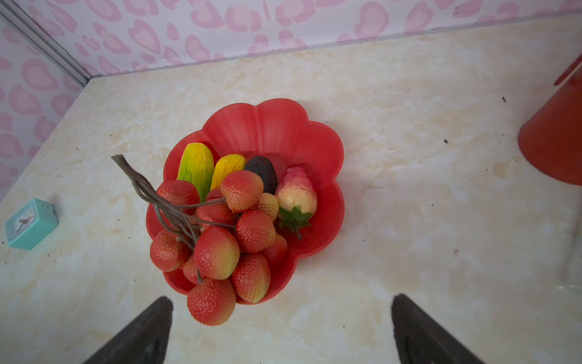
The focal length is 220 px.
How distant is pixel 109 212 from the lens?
358mm

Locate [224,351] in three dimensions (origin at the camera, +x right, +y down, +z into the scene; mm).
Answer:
(-73, 171, 237)

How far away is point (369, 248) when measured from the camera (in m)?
0.253

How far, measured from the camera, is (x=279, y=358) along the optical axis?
0.737 ft

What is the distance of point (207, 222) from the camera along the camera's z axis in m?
0.185

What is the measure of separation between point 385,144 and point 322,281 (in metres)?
0.186

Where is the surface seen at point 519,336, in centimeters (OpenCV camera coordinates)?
(19.4, 12.3, 19.9)

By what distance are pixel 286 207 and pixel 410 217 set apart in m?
0.142

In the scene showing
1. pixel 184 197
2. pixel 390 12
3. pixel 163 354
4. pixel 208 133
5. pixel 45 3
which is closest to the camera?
pixel 163 354

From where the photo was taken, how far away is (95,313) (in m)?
0.285

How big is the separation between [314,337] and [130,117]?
523 millimetres

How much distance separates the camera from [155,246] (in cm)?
19.9

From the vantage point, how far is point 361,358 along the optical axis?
213 millimetres

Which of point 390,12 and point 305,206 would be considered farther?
point 390,12

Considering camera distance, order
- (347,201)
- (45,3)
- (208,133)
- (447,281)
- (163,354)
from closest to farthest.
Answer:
(163,354)
(447,281)
(347,201)
(208,133)
(45,3)

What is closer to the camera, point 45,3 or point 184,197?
point 184,197

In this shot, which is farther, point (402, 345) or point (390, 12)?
point (390, 12)

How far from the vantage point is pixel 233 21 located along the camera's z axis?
446 mm

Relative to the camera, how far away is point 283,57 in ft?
1.436

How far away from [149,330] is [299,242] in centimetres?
17.6

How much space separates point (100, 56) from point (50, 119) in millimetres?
215

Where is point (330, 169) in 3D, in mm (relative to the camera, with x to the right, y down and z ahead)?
(45, -13, 259)

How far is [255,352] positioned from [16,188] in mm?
609
